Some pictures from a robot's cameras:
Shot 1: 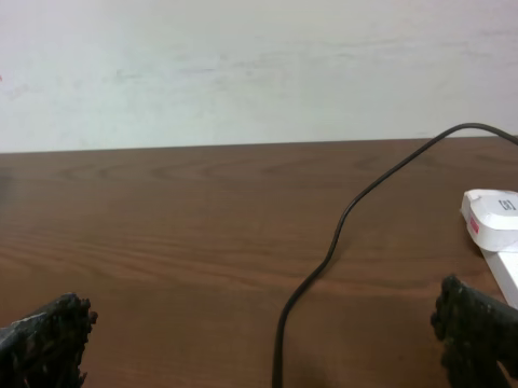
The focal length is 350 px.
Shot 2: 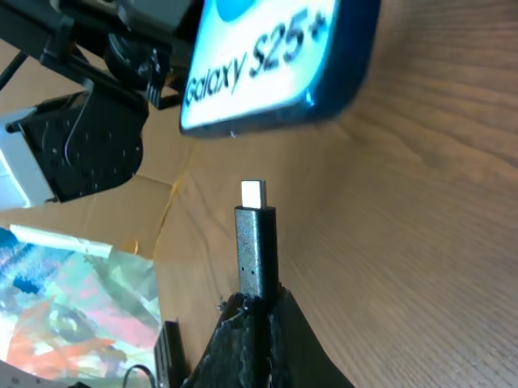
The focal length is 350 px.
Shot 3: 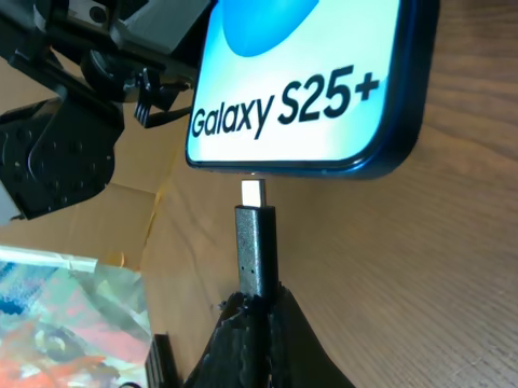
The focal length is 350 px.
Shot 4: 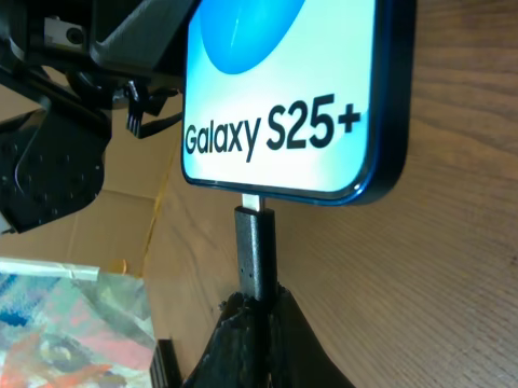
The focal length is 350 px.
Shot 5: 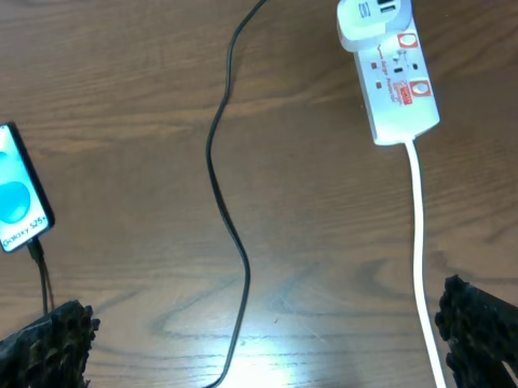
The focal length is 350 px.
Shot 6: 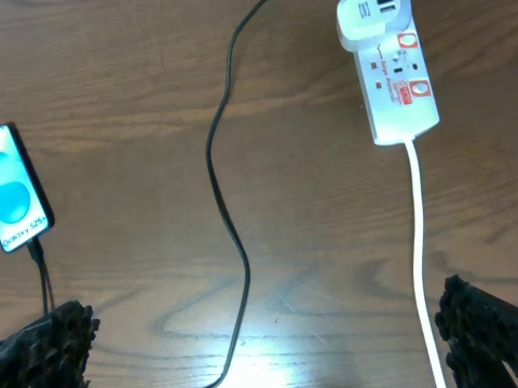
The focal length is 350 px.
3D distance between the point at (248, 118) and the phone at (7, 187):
0.318 meters
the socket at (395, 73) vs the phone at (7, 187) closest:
the socket
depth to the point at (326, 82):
0.397 meters
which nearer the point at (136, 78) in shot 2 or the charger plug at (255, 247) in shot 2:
the charger plug at (255, 247) in shot 2
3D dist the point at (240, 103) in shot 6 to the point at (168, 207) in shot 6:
0.148 meters
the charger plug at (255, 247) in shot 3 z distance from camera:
0.087 meters
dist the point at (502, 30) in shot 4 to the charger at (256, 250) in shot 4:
0.196 meters
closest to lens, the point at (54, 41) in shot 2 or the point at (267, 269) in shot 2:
the point at (267, 269) in shot 2
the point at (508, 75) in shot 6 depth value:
0.368 meters
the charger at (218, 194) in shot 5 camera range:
0.400 meters
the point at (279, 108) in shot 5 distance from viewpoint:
0.402 meters
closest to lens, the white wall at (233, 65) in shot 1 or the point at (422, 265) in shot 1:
the point at (422, 265) in shot 1
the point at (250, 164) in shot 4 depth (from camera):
0.078 meters
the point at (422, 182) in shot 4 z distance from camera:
0.214 meters
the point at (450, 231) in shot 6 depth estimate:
0.357 meters
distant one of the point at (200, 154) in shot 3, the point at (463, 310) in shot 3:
the point at (463, 310) in shot 3
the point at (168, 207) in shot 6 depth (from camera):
0.407 meters
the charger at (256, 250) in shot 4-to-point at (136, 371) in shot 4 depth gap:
0.895 meters
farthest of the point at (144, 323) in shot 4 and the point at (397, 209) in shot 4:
the point at (144, 323) in shot 4
